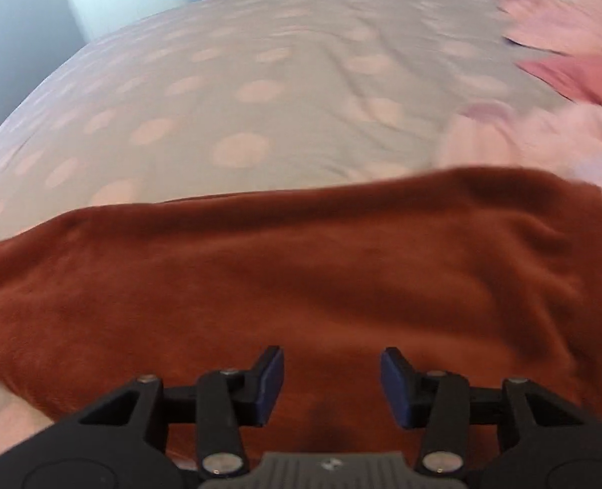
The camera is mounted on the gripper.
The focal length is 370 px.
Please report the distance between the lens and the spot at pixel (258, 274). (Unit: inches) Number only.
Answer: 10.7
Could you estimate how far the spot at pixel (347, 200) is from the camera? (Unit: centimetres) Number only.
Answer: 29.0
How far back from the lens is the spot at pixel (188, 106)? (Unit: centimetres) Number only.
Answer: 55.6
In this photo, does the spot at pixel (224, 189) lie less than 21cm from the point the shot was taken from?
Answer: no
